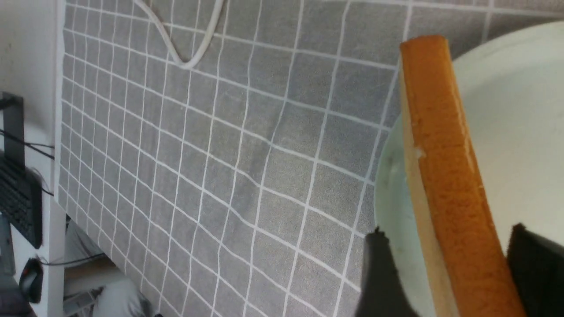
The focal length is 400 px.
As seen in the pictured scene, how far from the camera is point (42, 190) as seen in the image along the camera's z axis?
2.907 feet

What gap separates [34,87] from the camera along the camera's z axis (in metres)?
0.843

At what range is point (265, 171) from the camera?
354 mm

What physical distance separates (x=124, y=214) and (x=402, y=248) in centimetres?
44.1

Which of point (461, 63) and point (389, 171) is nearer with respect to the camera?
point (461, 63)

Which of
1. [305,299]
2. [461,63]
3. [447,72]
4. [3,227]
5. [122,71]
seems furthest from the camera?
[3,227]

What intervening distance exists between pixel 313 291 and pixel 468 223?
0.234m

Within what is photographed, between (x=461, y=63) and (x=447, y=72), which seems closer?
(x=447, y=72)

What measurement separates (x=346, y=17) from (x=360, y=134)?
0.085 meters

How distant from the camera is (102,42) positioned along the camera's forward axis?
22.82 inches

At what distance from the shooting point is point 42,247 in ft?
3.037

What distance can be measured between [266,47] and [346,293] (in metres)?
0.216

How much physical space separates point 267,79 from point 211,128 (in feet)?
0.318

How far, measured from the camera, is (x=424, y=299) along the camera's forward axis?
0.830 feet

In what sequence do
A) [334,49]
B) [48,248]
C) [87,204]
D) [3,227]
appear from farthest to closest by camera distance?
[3,227] > [48,248] > [87,204] > [334,49]

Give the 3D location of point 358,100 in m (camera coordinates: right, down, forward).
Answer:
(0.049, -0.048, 0.290)

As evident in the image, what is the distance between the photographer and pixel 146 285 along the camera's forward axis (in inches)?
21.25

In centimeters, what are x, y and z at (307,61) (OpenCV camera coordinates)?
(1.3, -8.2, 31.7)

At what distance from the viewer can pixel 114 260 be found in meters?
0.605

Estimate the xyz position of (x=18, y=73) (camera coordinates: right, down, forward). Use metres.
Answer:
(-0.625, -0.213, 0.919)

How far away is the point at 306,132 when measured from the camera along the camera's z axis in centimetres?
32.3

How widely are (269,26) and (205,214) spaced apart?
20.9 cm

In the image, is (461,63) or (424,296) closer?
(461,63)
